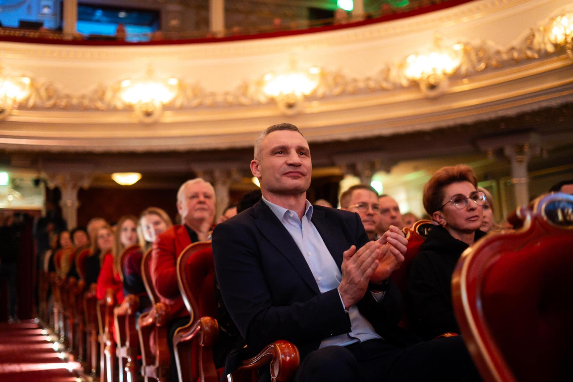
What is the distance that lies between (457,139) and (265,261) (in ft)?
26.4

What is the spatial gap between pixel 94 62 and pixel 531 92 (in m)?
7.65

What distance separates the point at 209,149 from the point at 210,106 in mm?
885

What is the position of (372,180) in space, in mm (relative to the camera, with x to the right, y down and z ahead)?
(1550, -188, 9664)

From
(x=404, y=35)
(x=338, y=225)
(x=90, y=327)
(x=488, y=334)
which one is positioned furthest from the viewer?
(x=404, y=35)

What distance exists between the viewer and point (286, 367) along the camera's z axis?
1.38 meters

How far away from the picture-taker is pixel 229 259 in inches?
63.6

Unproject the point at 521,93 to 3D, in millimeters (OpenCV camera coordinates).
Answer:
(3328, -1382, 7605)

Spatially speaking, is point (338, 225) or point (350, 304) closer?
point (350, 304)

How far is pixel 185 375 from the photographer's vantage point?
2232 millimetres

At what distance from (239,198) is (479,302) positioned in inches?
495

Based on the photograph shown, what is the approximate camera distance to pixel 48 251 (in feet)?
27.3

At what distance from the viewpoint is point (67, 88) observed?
10.0 meters

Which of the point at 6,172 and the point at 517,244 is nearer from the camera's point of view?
the point at 517,244

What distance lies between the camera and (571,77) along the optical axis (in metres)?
7.21

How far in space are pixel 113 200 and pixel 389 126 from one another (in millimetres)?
6992

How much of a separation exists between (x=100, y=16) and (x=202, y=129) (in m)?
4.63

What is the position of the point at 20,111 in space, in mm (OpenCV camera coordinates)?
(-4790, -1440, 9703)

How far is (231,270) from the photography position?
1.60 meters

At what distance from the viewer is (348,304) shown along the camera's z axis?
146 centimetres

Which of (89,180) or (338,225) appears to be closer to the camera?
(338,225)

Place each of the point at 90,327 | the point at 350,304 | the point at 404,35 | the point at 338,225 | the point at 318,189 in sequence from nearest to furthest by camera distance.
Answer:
the point at 350,304
the point at 338,225
the point at 90,327
the point at 404,35
the point at 318,189

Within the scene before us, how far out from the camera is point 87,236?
7.23 m
